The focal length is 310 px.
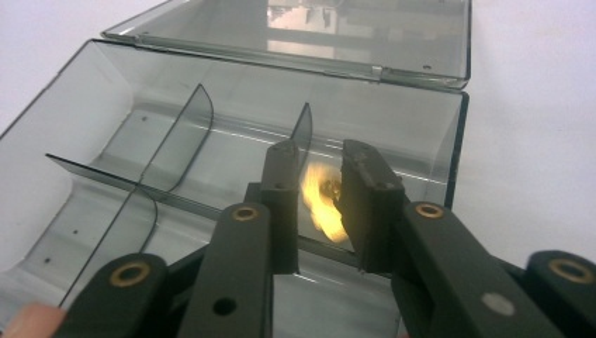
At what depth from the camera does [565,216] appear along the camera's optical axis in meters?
0.125

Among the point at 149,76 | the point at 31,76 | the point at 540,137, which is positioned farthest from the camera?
the point at 31,76

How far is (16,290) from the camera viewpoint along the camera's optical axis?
14.6cm

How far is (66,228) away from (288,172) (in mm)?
139

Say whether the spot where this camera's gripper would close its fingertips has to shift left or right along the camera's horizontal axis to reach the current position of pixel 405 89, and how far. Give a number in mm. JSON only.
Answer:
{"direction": "right", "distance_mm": 33}

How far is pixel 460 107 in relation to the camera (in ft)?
0.340

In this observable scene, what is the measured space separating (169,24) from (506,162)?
0.230 metres

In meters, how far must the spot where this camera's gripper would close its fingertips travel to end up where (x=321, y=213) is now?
0.015

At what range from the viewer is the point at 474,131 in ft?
0.491

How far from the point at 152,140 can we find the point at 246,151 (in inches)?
2.34

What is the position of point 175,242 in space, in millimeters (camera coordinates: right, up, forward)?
(-57, -34, 141)

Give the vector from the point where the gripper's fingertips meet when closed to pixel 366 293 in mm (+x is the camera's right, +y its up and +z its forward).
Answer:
(18, -43, 8)

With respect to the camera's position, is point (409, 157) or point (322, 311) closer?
point (322, 311)

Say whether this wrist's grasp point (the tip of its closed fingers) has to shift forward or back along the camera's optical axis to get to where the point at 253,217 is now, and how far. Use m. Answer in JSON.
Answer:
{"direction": "back", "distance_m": 0.043}

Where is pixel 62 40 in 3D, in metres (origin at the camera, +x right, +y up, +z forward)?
(-0.184, 0.100, 0.237)

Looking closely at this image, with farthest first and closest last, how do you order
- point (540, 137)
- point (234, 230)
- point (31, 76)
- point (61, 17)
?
point (61, 17) → point (31, 76) → point (540, 137) → point (234, 230)

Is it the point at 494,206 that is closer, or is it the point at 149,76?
the point at 494,206

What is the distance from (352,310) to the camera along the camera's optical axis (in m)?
0.118

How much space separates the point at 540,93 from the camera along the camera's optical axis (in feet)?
0.504

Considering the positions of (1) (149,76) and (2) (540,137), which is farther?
(1) (149,76)

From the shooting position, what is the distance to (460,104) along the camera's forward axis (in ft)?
0.345

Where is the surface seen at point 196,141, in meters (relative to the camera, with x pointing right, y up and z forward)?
(-0.053, 0.014, 0.161)

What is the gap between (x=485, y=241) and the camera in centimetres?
12.5

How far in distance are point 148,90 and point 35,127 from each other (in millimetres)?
61

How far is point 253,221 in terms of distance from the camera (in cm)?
6.7

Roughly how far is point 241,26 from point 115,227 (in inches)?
5.98

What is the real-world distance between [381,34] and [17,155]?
0.202 meters
